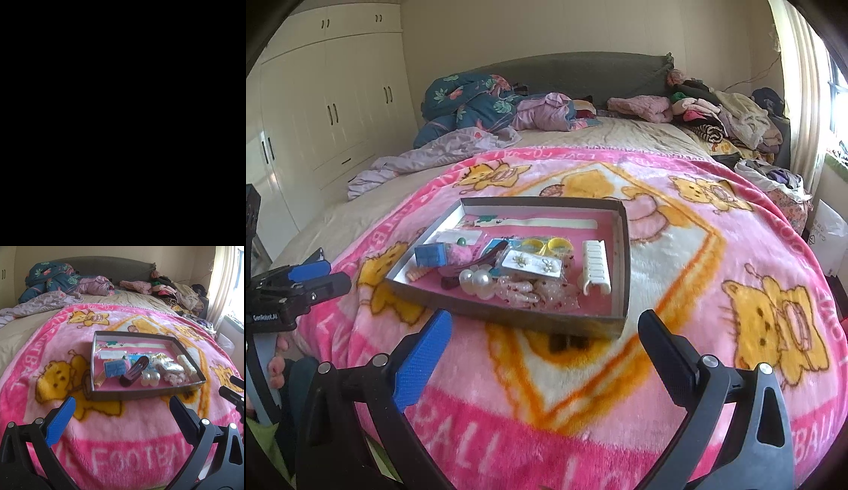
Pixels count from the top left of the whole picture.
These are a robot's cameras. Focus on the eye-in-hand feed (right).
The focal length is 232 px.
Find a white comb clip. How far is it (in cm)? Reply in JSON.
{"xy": [596, 266], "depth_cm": 24.3}
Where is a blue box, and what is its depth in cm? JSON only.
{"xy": [429, 255], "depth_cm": 28.1}
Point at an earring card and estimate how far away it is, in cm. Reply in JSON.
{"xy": [532, 264], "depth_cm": 25.5}
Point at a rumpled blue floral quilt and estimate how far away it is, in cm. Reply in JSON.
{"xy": [468, 102], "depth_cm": 115.6}
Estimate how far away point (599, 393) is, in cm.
17.6
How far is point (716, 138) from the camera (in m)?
1.086
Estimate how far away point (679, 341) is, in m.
0.077
